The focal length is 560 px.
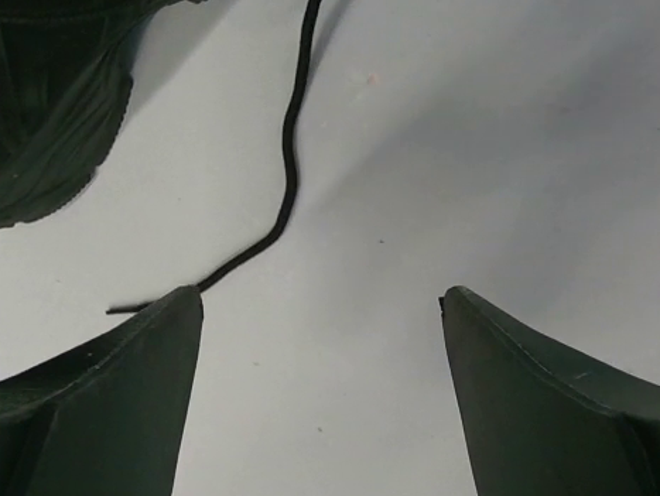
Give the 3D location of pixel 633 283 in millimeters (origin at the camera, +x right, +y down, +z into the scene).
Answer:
(100, 12, 182)

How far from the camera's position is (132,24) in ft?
0.600

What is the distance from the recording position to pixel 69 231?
0.796 ft

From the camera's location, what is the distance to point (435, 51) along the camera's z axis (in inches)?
7.00

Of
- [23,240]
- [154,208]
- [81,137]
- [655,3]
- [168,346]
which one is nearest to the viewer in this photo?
[168,346]

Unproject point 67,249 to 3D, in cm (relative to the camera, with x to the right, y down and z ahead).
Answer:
(-11.8, 0.1, 24.6)

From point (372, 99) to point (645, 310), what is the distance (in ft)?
0.379

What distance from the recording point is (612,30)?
16.2cm

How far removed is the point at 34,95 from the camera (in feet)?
0.507

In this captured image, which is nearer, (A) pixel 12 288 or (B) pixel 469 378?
(B) pixel 469 378

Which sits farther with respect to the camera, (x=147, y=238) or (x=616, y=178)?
(x=147, y=238)

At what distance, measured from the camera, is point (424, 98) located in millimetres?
183

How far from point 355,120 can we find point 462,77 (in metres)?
0.039

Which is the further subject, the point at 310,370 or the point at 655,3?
the point at 310,370

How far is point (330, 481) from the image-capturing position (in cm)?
24.3

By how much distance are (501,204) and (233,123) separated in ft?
0.330

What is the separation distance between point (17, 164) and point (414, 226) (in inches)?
5.38

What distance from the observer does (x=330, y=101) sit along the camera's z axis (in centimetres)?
19.2

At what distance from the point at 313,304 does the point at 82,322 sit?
0.116m

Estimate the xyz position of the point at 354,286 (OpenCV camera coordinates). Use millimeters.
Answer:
(9, 14, 212)

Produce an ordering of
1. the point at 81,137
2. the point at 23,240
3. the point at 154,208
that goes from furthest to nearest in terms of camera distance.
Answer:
the point at 23,240 → the point at 154,208 → the point at 81,137

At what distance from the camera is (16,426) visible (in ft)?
0.205
